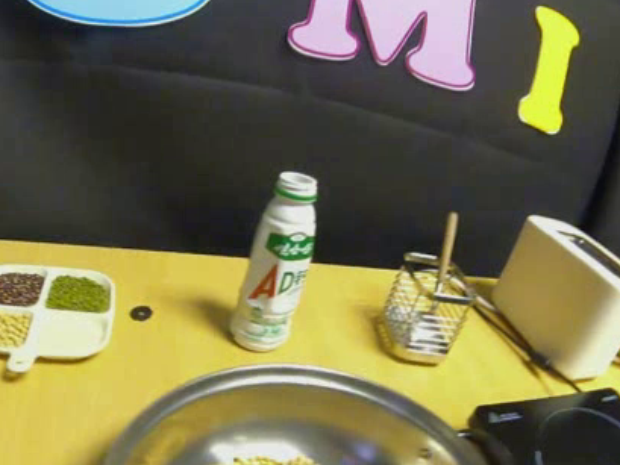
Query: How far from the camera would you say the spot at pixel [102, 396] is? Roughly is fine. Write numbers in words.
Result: thirty-seven centimetres
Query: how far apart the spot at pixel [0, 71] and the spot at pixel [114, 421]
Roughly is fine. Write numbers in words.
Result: fifty-two centimetres
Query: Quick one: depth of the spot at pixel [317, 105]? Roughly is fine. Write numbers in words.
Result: seventy-four centimetres
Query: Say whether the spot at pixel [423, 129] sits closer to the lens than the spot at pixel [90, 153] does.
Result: no
